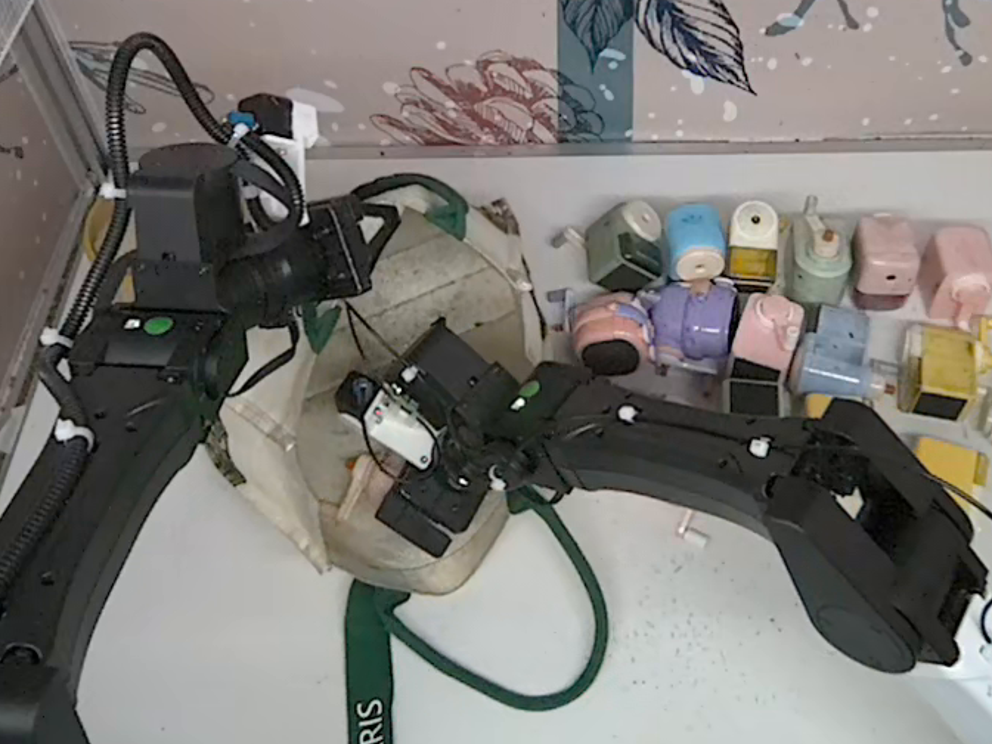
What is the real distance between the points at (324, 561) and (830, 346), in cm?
49.1
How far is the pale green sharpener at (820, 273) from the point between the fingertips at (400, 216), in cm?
44.3
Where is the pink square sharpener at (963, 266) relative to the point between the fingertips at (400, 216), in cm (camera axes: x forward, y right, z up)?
21.4, 51.1, -4.4
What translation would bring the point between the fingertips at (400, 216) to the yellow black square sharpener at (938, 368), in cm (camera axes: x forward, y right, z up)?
17.3, 47.2, -13.7
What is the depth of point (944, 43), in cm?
118.6
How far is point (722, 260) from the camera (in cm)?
105.2
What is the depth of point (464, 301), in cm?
104.8
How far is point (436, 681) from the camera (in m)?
0.85
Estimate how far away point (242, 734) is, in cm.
83.3
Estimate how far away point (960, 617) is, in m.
0.60
